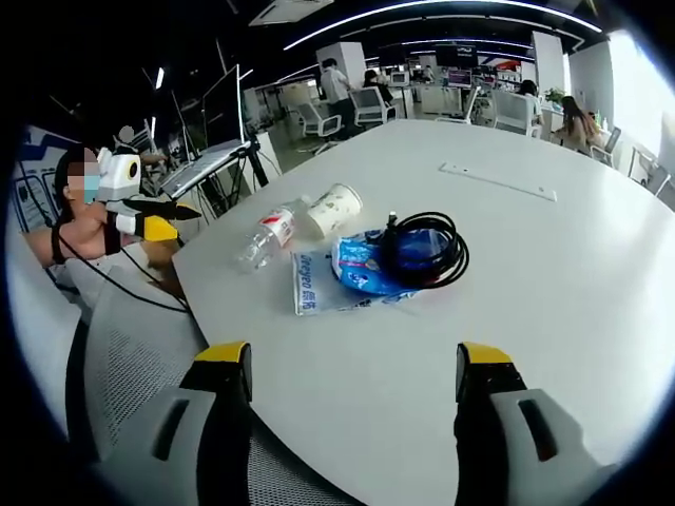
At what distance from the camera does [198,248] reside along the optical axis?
442 mm

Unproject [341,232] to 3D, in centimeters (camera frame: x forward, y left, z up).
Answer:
(36.7, 1.0, 2.4)

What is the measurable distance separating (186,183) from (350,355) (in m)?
0.519

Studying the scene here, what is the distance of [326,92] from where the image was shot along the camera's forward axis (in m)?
2.995

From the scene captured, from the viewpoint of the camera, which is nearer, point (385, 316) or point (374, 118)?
point (385, 316)

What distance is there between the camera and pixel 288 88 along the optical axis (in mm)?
4084

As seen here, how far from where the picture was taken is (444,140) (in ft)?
2.118

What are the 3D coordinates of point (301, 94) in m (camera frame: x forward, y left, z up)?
(4.210, 1.074, 3.528)

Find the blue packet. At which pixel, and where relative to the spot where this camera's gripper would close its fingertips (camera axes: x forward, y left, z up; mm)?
(370, 269), offset (126, -15, 29)

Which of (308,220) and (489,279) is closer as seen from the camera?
(489,279)

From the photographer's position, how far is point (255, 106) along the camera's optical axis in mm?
4041

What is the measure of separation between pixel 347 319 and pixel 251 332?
12.5cm

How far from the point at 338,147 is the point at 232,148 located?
1.287 feet

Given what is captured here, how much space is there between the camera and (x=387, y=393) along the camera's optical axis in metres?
0.170

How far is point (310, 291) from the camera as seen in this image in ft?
0.874

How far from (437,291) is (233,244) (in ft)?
1.265

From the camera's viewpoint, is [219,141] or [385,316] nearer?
[385,316]

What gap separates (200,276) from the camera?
0.359m
